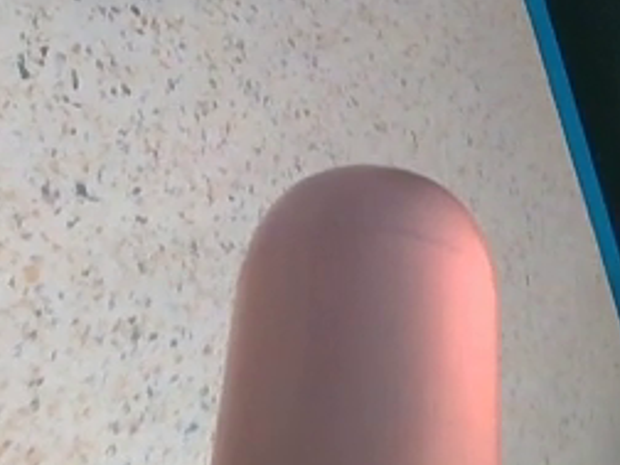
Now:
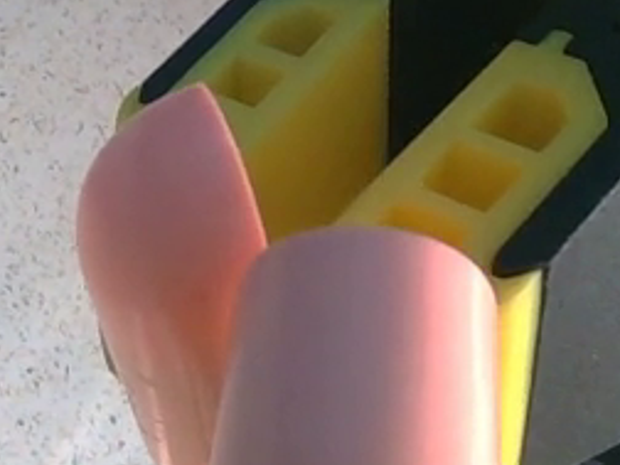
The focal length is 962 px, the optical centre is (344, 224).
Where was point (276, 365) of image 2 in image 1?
moved
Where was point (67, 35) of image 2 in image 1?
[376, 62]
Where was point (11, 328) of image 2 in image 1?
hidden
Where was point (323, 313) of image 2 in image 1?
moved
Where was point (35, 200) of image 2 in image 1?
hidden
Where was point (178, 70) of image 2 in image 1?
moved
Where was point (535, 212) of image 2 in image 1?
moved
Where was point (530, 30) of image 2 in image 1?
moved
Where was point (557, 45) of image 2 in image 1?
out of view
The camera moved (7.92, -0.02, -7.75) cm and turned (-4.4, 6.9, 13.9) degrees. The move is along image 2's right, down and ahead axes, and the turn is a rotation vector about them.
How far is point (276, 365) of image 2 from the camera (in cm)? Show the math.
In image 1: it moved, so can't triangulate
Depth by eye ≈ 6.5 cm
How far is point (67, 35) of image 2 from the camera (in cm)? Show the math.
In image 1: (376, 62)
Lens distortion: small
With the camera's turn undone = (376, 62) rotated by (4.4, -6.9, -13.9) degrees = (211, -4)
Shift in x = 211 - 67 = 144 px
Pixels from centre = 211 - 344 = -133 px
Depth = (focal length · move right - pixels from centre · move ahead) / shift = (962 · 7.92 - (-133) · (-7.75)) / 144 = (7619.04 - 1030.75) / 144 = 6588.29 / 144 = 45.8 cm
